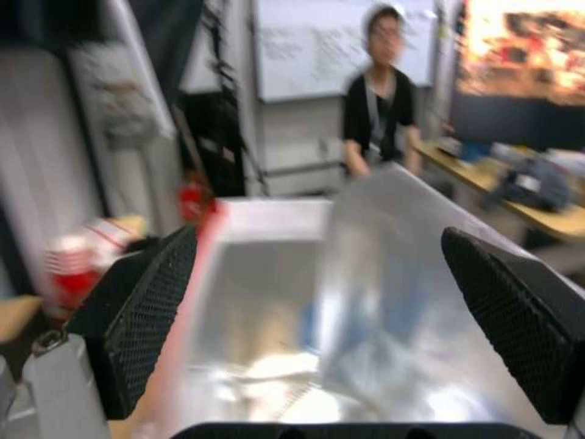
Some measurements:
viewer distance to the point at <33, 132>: 82.1 centimeters
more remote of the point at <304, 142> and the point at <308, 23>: the point at <304, 142>
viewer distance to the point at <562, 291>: 8.0 centimeters
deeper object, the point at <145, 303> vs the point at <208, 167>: the point at <208, 167>
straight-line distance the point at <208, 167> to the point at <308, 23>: 116.3 centimeters
